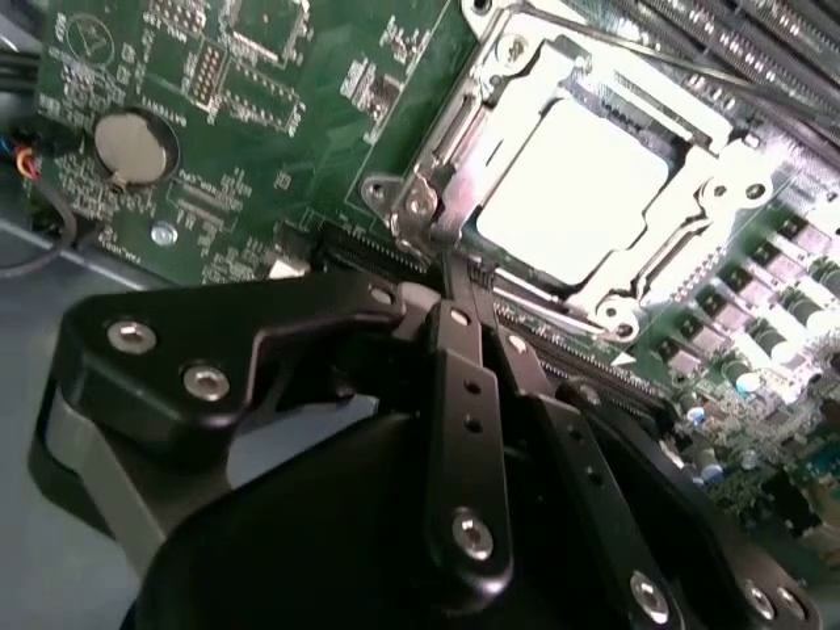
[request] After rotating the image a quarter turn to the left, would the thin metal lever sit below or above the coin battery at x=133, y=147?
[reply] above
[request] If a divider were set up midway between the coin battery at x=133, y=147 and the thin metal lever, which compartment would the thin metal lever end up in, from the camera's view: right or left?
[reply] right
